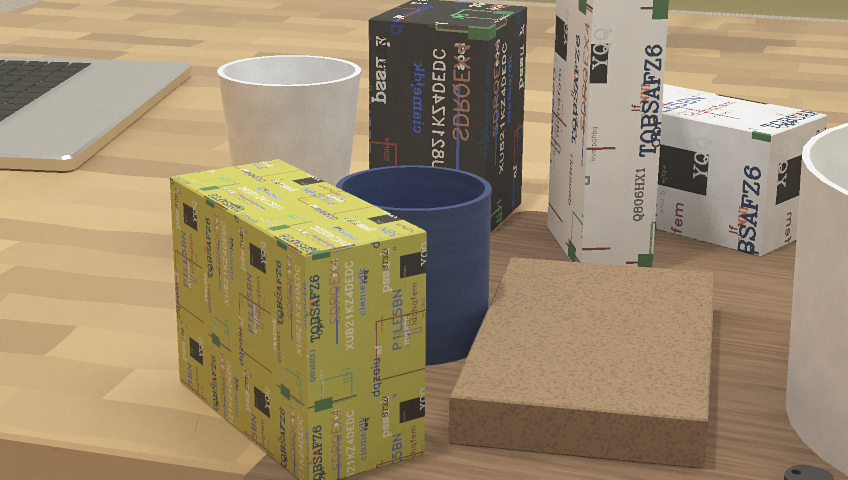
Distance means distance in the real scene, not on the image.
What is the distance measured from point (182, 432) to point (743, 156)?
0.376 meters

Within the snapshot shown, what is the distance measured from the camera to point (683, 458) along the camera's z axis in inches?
23.72

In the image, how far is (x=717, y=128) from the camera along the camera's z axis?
84.8cm

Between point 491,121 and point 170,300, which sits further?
point 491,121

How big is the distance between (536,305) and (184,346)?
0.169 m

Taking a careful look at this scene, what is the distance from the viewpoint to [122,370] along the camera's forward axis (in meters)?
0.692

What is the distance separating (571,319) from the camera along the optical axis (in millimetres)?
696

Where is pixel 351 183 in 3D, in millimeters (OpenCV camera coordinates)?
(-35, -28, 725)

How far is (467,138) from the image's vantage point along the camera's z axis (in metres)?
0.858

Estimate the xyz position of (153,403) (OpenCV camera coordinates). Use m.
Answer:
(-0.120, 0.073, 0.658)

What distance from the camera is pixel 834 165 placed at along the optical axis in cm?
67.2

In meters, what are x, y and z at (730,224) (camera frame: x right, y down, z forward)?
(0.177, -0.009, 0.857)

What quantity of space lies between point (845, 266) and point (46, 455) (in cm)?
33.7

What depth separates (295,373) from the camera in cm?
57.7

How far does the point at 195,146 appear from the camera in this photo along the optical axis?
3.497ft

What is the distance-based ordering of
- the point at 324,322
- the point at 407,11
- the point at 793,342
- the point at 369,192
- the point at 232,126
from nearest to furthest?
the point at 324,322 → the point at 793,342 → the point at 369,192 → the point at 232,126 → the point at 407,11

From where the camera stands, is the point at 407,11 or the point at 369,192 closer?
the point at 369,192

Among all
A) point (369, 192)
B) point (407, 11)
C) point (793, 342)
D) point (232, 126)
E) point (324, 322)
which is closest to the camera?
point (324, 322)

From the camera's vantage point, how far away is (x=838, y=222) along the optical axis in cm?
58.0

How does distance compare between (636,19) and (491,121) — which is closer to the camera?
(636,19)

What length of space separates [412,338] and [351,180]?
15.2 cm

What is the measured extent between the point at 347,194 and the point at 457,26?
0.243m

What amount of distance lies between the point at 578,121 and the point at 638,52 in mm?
53
